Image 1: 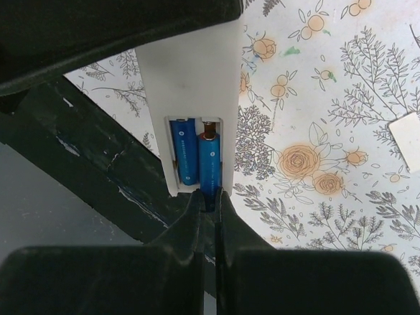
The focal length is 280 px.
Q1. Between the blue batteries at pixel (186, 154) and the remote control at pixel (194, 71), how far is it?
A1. 4.4 centimeters

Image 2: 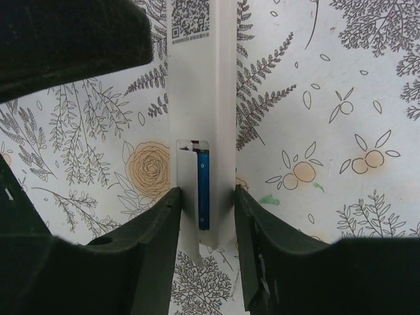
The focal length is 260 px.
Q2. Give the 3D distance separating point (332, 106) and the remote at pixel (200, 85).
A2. 7.3 centimeters

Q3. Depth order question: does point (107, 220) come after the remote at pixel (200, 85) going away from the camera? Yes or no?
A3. Yes

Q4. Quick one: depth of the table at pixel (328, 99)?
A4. 14.1 centimeters

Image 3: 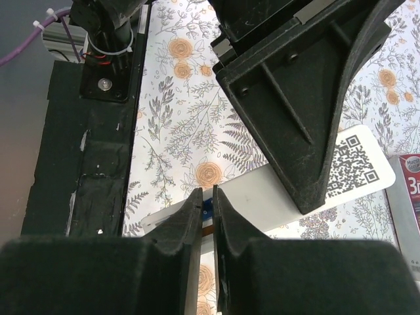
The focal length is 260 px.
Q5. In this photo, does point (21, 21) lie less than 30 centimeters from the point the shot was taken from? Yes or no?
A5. No

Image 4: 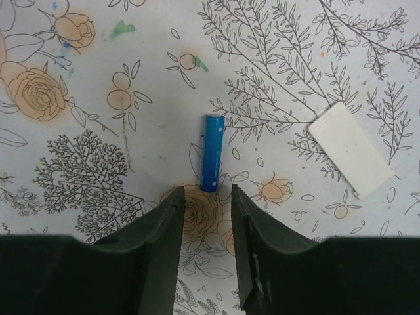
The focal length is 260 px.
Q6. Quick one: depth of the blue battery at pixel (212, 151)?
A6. 14.3 centimeters

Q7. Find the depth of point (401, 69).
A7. 14.1 centimeters

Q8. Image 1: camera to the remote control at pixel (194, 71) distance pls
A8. 9.6 centimeters

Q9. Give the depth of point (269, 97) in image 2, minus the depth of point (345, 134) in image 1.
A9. -11.5 centimeters

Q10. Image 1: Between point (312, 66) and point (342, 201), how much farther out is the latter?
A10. 6.1 centimeters

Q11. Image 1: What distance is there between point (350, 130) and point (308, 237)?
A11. 14.1 centimeters

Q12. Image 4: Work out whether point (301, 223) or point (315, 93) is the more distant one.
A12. Point (301, 223)

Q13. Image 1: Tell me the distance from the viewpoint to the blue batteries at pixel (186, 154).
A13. 12.9 centimeters

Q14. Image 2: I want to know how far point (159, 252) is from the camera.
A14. 8.6 centimeters

